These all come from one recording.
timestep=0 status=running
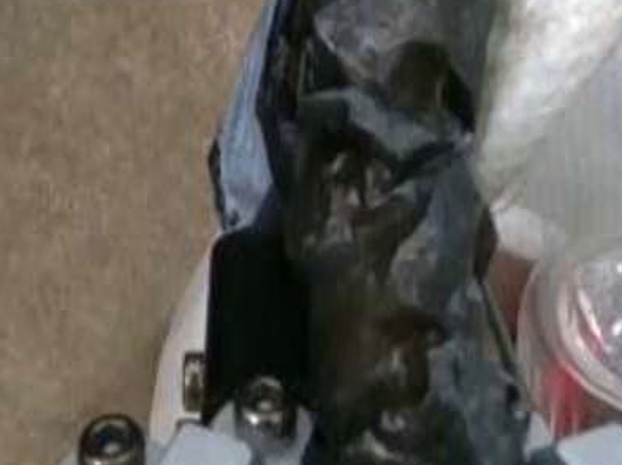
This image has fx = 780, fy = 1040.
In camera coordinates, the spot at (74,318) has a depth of 0.371 m.
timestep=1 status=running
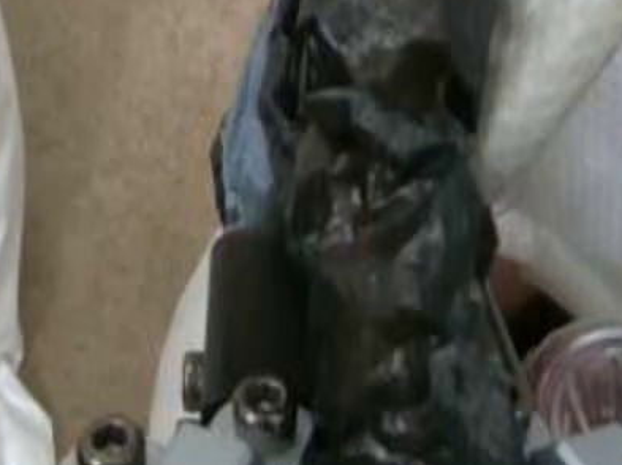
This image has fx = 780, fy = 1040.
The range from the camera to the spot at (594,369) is 0.177 m.
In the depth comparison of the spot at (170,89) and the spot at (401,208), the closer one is the spot at (401,208).
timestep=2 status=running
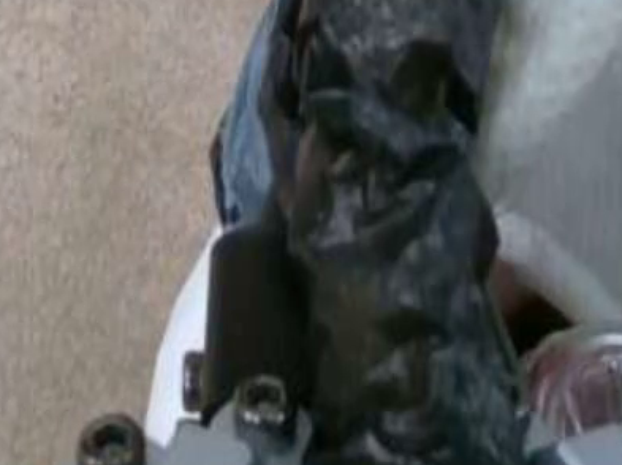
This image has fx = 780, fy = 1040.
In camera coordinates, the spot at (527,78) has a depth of 0.106 m.
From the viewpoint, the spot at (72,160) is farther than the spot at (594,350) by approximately 0.318 m.
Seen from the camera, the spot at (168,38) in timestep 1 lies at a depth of 0.533 m.
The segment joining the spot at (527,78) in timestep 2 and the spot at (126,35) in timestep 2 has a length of 0.471 m.
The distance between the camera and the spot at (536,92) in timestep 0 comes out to 0.107 m.
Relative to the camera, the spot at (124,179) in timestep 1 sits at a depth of 0.483 m.
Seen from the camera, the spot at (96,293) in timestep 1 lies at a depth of 0.451 m.
